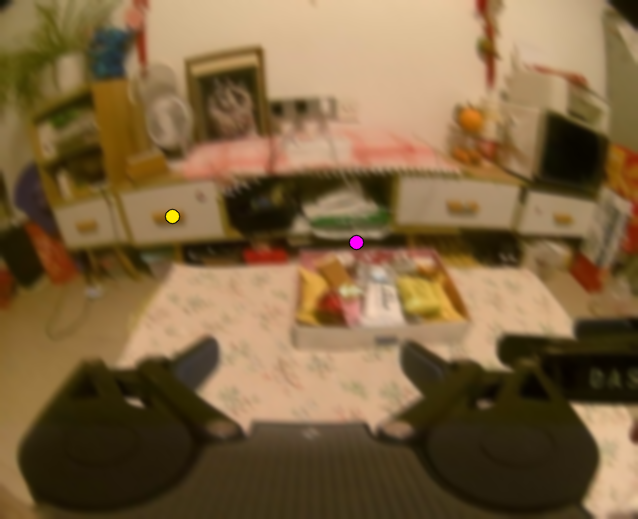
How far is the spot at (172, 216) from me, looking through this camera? About 899 mm from the camera.
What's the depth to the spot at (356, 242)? The spot at (356, 242) sits about 974 mm away.
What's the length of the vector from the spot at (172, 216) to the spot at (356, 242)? Approximately 620 mm.
